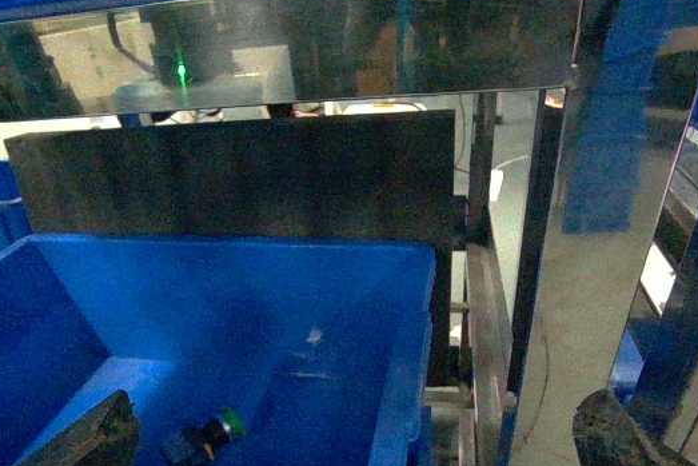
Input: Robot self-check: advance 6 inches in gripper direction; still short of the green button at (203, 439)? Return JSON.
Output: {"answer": true}
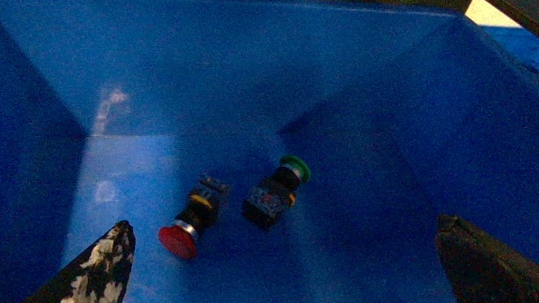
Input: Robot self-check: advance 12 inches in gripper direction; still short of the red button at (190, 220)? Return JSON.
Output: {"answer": false}
